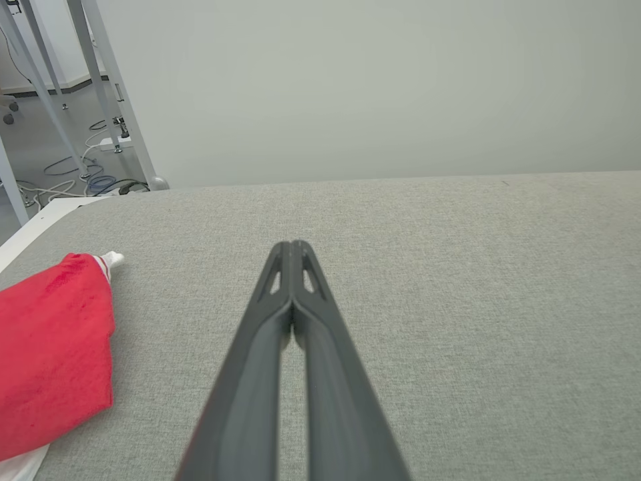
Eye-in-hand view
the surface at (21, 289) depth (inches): 8.5
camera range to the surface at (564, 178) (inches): 18.7
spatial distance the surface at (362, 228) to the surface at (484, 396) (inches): 7.3
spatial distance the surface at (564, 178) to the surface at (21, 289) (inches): 24.6
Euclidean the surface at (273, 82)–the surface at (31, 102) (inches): 108.9
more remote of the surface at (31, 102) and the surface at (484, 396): surface at (31, 102)
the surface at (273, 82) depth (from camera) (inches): 22.8
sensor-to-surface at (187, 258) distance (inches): 12.8
